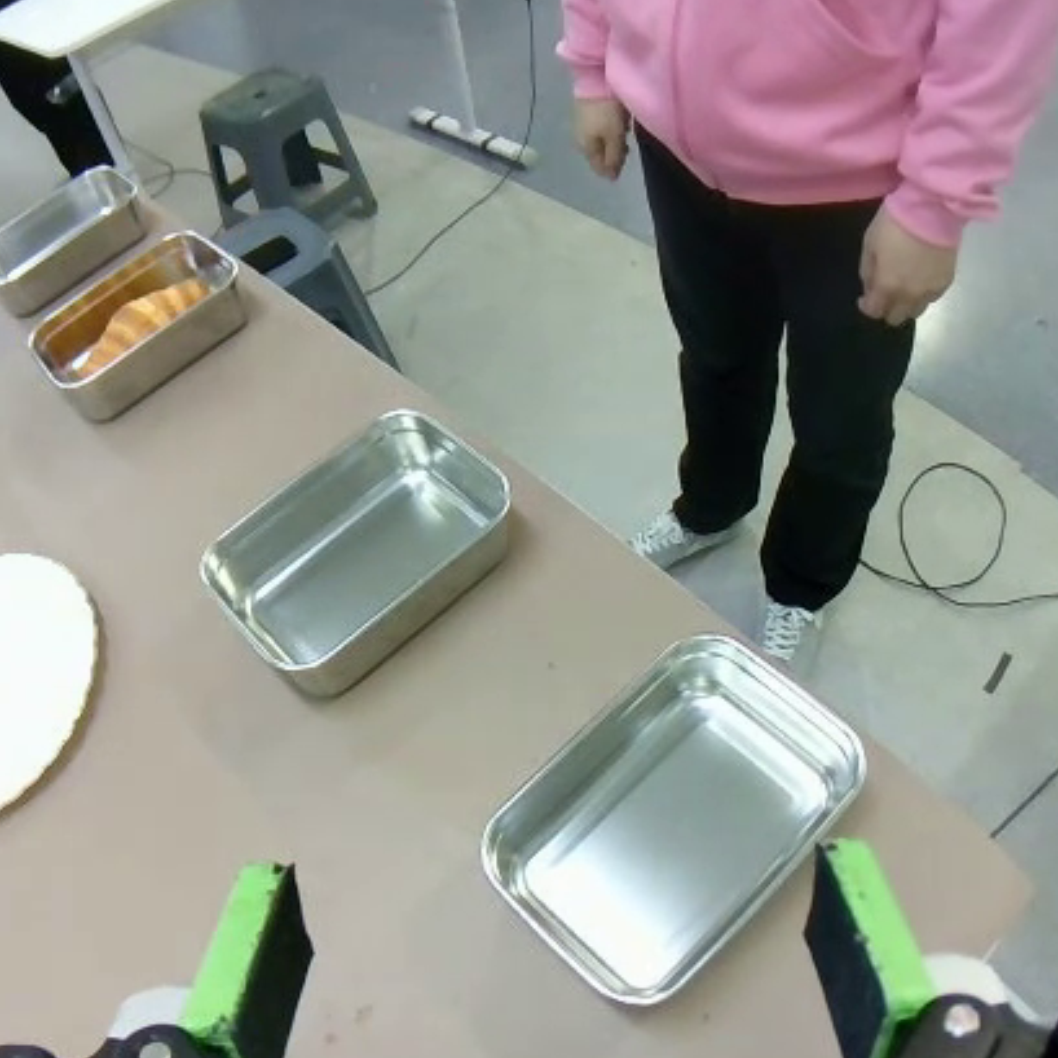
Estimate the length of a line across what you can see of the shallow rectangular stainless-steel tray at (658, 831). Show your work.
Actual size ~ 18.7 cm
Edges: (548, 941), (798, 691)
Apparent size = sqrt((798 - 548)**2 + (941 - 691)**2) = 354 px
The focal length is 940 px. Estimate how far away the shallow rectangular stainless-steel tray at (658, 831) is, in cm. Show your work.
Distance from the camera = focal length * actual size / apparent size = 940 * 18.7 / 354 = 49.7 cm
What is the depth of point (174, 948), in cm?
50.1
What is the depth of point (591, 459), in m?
1.834
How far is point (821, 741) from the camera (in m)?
0.477
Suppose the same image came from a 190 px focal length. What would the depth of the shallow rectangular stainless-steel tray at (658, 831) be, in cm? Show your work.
Distance from the camera = focal length * actual size / apparent size = 190 * 18.7 / 354 = 10.0 cm
